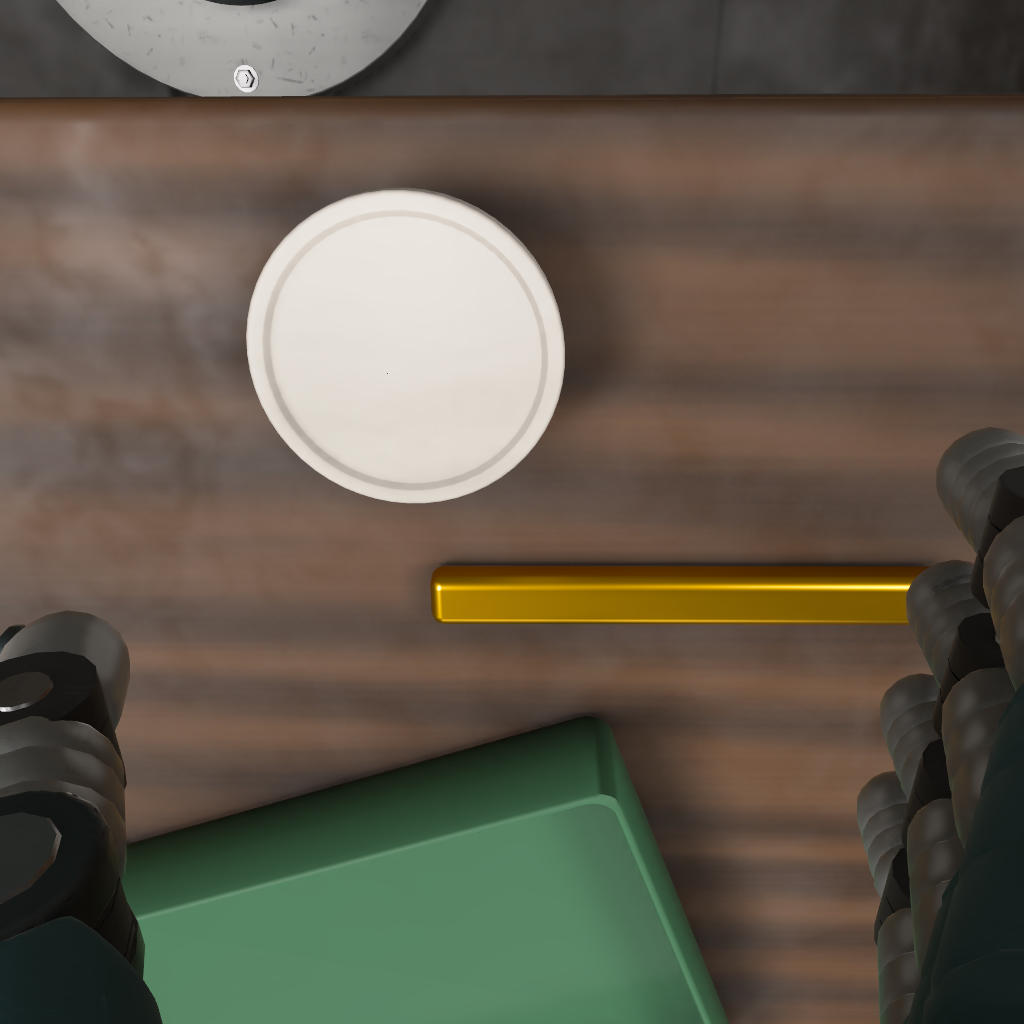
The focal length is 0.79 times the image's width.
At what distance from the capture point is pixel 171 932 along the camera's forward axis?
1.358ft

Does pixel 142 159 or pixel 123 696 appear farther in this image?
pixel 142 159

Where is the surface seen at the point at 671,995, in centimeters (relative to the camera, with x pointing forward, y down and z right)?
(43.2, 25.5, 8.4)

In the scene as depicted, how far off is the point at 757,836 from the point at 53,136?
15.65 inches

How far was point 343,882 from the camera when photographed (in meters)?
0.397

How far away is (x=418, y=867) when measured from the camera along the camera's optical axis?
39.2 centimetres

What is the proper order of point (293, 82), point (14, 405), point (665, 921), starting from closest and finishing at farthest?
1. point (14, 405)
2. point (665, 921)
3. point (293, 82)

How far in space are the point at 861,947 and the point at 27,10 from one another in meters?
1.133

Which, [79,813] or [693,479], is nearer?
[79,813]

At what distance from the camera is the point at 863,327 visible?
281mm

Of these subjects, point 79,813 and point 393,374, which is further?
point 393,374

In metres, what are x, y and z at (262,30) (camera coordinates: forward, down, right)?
(0.846, -0.498, -0.258)

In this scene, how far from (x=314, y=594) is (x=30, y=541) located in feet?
0.367

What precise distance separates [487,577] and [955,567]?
0.652ft

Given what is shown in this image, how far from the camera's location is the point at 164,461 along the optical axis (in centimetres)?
30.6

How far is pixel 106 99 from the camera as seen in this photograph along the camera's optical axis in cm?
25.8

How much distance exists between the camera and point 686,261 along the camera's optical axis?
0.272 m

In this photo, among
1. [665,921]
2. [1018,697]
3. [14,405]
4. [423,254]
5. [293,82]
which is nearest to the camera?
[1018,697]

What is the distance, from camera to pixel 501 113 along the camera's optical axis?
254 millimetres

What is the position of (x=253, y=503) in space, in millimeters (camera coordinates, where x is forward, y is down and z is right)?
(313, -3, -99)

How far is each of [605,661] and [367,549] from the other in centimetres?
11.0

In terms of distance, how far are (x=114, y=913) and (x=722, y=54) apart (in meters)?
1.004

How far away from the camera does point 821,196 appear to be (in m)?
0.263
